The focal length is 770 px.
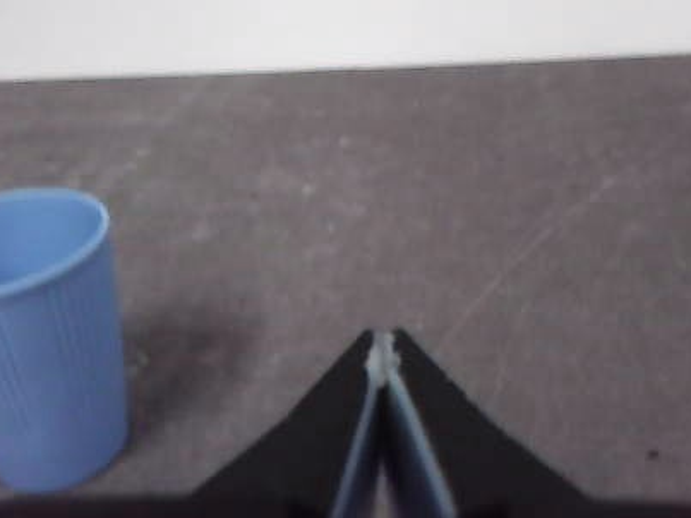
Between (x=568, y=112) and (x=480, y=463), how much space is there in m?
0.580

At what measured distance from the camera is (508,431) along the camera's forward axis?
0.335 metres

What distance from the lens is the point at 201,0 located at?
75.6 centimetres

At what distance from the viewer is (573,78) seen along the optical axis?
2.274 feet

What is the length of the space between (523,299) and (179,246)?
21.8 cm

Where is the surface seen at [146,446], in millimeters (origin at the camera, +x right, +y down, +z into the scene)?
(-86, 81, 349)

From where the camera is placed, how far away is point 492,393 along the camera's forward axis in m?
0.355

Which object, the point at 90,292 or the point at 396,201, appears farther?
the point at 396,201

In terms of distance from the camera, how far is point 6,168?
2.036 ft

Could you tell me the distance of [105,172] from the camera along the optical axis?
1.968ft

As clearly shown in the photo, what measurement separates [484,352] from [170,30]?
543mm

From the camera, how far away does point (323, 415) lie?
99 millimetres

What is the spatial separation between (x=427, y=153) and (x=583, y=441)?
303 mm

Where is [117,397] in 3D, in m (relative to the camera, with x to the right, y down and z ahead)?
(-0.095, 0.057, 0.335)

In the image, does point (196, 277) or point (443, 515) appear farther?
point (196, 277)

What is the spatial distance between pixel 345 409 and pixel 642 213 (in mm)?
423

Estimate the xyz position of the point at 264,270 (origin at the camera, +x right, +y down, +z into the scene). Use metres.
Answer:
(-0.048, 0.006, 0.462)

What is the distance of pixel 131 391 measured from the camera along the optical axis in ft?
1.250

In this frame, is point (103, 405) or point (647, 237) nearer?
point (103, 405)

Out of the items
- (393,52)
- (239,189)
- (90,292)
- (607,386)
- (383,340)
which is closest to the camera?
(383,340)

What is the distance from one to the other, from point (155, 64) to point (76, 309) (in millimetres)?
561

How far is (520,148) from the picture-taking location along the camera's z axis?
22.57 inches

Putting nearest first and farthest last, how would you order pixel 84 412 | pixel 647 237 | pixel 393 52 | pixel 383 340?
pixel 383 340 → pixel 84 412 → pixel 647 237 → pixel 393 52
